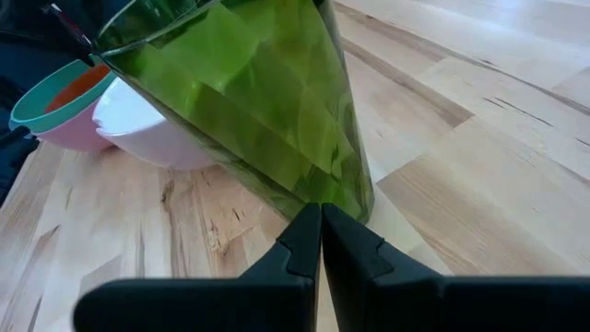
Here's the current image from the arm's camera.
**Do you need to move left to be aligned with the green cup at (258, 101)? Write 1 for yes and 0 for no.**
1

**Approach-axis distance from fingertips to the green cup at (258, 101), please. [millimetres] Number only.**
11

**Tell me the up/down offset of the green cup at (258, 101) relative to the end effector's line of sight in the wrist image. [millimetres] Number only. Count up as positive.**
40

